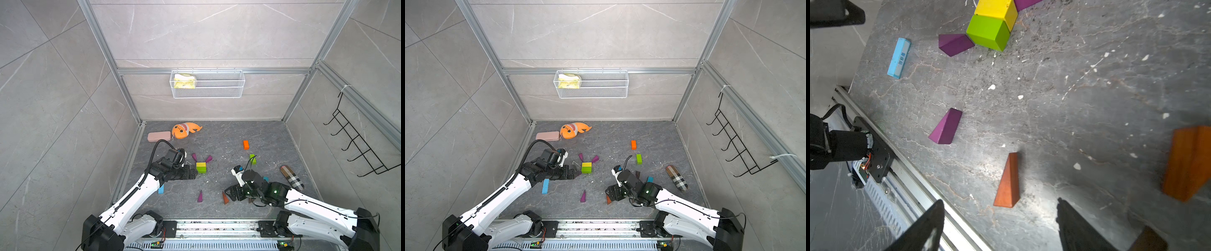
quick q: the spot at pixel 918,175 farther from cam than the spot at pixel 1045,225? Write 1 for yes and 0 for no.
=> 1
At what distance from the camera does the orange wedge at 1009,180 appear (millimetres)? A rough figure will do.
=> approx. 168 mm
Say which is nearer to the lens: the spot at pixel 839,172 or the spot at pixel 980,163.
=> the spot at pixel 980,163
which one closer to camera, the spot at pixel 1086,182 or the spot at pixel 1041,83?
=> the spot at pixel 1086,182
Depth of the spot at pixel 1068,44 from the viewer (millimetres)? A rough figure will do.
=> approx. 189 mm
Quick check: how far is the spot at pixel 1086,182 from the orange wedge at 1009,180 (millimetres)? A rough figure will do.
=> approx. 90 mm
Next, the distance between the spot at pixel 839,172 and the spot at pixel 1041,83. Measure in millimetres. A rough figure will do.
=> approx. 562 mm
